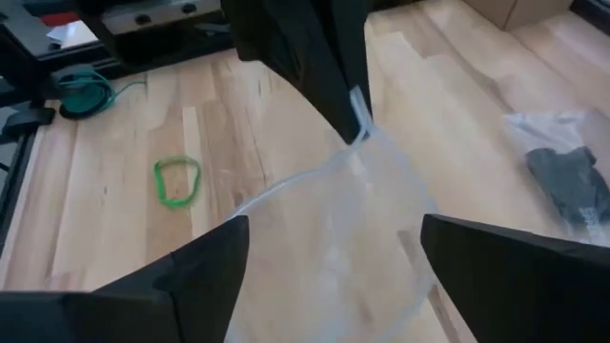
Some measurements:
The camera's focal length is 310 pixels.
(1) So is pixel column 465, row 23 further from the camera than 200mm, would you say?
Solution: Yes.
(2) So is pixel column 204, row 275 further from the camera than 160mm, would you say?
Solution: No.
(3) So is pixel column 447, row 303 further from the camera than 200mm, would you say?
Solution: Yes.
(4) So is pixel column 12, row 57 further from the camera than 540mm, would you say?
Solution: No.
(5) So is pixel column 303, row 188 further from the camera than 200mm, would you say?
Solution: Yes.
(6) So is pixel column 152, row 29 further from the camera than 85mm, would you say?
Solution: Yes.
